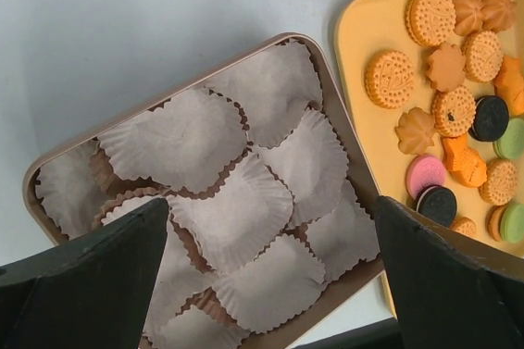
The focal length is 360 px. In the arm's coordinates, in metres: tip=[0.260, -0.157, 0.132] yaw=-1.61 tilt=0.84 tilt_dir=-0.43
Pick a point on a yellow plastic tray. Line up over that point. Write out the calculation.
Yellow plastic tray: at (357, 25)
Going straight down, the gripper lands at: (212, 171)
Error right in the image ≈ 0.123 m
Error up in the image ≈ 0.109 m
Image right, in the arm's axes = (cos(yaw), sin(yaw)) = (cos(-1.61), sin(-1.61)) = (-0.039, -0.999)
Image up, in the arm's axes = (-sin(yaw), cos(yaw)) = (0.999, -0.039)
Move = error right × image right + error up × image up = 0.123 × (-0.039, -0.999) + 0.109 × (0.999, -0.039) = (0.104, -0.127) m
Goal = tip + move = (0.260, -0.157) + (0.104, -0.127) = (0.364, -0.284) m
Distance to move = √(0.104² + (-0.127)²) = 0.164 m
Lined up before the move (within 0.02 m)? 0.164 ≥ 0.02, so no
